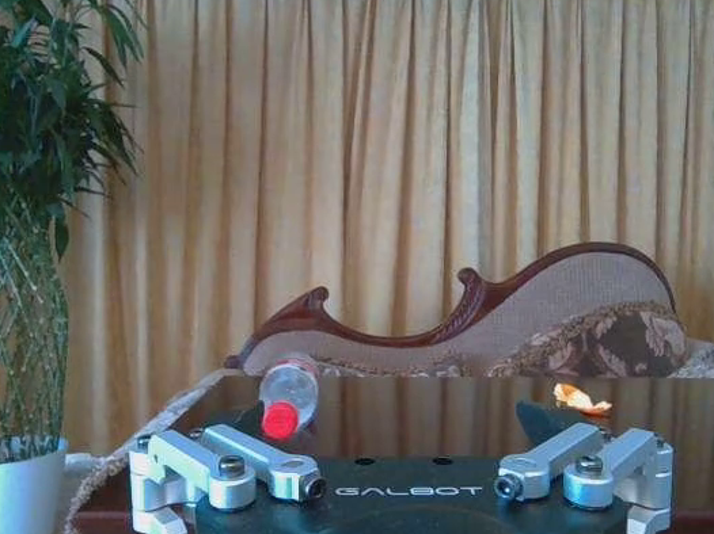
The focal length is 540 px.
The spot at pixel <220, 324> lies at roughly 2.51 m from the camera.
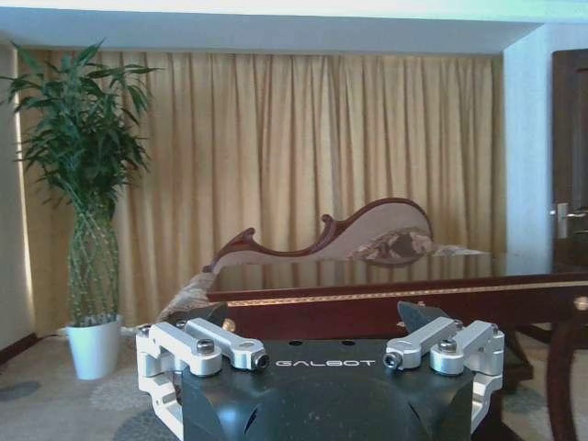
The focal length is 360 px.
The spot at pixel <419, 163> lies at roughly 3.29 m from the camera.
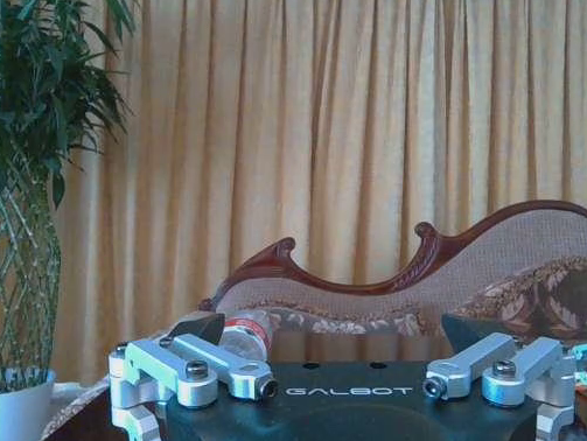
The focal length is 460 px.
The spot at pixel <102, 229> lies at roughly 2.41 m from the camera.
